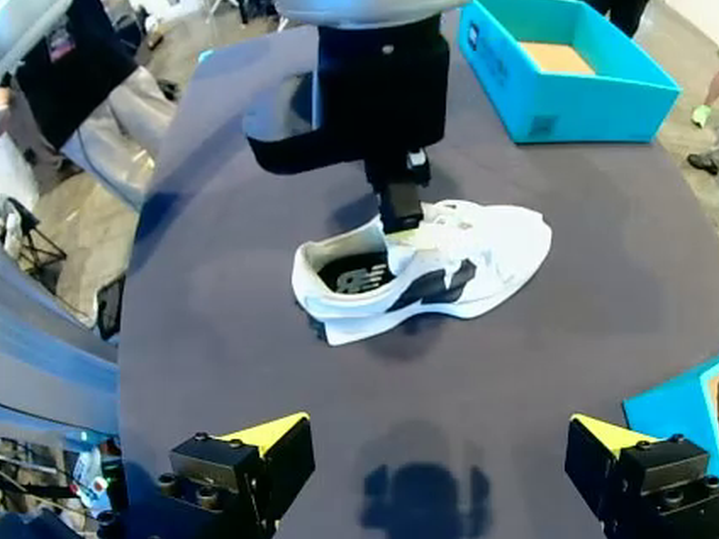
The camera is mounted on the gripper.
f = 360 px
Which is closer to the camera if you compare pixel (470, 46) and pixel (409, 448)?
Pixel (409, 448).

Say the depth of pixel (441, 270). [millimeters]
332 mm.

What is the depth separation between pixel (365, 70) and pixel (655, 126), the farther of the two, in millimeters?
288 mm.

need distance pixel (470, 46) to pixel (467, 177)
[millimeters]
339 mm.

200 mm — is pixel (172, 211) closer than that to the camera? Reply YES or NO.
NO.

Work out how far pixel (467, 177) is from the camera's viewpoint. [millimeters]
478 mm.

